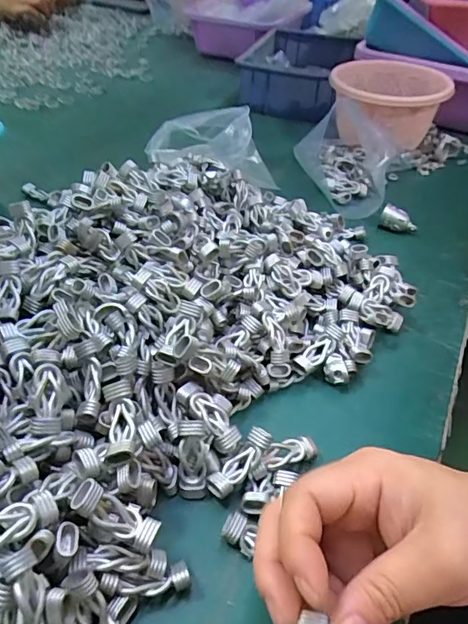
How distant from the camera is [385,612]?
192 millimetres

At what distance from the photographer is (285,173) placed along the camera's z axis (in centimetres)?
59.5

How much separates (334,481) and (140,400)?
124 millimetres

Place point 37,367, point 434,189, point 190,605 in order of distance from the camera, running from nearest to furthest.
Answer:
point 190,605 < point 37,367 < point 434,189

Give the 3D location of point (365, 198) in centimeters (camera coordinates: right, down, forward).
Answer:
(14.8, -12.9, 55.2)

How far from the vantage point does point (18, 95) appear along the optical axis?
2.481 feet

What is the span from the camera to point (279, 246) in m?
0.392

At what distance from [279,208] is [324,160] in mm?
175

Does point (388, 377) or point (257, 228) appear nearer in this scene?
point (388, 377)

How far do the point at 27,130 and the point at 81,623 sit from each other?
657 millimetres

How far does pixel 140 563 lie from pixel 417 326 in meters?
0.277

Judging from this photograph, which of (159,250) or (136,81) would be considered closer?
(159,250)

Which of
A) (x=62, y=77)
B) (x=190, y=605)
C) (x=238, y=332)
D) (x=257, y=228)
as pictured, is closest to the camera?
(x=190, y=605)

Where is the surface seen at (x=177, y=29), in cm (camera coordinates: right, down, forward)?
(-13.0, -65.2, 112.6)

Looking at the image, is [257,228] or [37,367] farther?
[257,228]

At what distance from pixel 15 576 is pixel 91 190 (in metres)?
0.274

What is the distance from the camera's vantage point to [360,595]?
0.640 feet

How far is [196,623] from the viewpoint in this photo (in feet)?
0.771

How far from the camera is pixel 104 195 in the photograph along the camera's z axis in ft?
1.232

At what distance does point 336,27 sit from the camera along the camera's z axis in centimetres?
93.4

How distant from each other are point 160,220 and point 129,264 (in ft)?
0.153

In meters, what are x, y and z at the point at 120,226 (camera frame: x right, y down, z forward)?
(-0.084, -0.063, 0.359)

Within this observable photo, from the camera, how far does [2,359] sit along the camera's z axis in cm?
27.1
